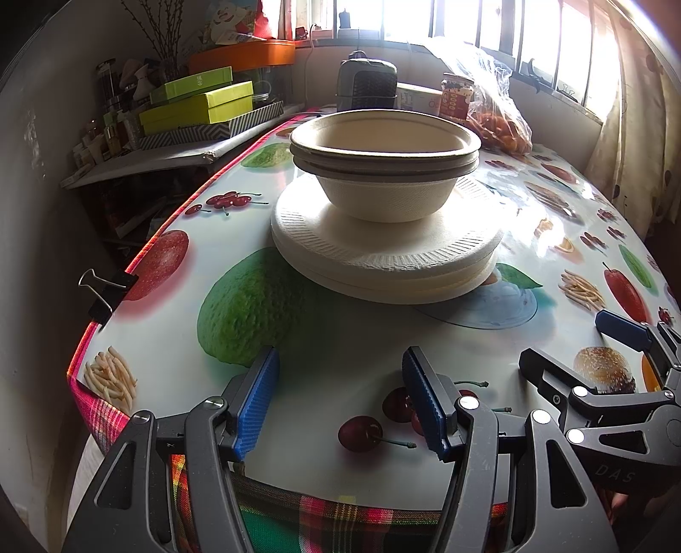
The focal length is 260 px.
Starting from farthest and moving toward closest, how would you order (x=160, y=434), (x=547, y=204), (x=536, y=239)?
(x=547, y=204), (x=536, y=239), (x=160, y=434)

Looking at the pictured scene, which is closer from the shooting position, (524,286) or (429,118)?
(524,286)

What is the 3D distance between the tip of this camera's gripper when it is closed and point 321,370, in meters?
0.013

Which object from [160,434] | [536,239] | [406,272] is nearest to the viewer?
[160,434]

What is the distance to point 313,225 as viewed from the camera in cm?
17.7

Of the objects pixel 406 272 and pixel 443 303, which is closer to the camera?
pixel 406 272

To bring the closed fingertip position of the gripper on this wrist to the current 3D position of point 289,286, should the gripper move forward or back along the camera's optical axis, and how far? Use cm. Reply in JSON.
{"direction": "forward", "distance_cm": 2.8}

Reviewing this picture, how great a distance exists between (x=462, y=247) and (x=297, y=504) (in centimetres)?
15.4

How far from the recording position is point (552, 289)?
0.158 meters

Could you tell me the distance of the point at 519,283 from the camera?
161mm

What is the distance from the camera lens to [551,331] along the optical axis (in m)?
0.133

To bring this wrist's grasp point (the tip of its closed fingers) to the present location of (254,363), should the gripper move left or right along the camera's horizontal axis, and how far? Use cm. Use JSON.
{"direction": "left", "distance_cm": 3.5}

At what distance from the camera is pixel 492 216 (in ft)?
0.510

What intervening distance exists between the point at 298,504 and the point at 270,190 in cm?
25.0

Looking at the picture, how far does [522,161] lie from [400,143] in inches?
15.69

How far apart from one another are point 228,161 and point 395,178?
16.99 inches

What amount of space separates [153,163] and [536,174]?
73.2 centimetres

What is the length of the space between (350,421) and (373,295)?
0.065m

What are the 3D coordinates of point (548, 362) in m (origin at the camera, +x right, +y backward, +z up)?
(0.105, -0.096, -0.039)

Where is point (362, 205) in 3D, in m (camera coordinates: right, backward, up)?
(0.014, -0.155, 0.049)

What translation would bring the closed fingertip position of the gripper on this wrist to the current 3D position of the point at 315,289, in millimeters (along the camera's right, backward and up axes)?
(-14, -26, 32)

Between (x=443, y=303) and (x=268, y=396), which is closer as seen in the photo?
(x=268, y=396)

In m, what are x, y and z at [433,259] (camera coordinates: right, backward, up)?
(0.050, -0.133, 0.014)

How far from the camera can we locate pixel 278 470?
0.090 m

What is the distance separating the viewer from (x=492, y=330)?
136mm

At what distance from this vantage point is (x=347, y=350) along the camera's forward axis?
130 millimetres

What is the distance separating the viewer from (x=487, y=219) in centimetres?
15.5
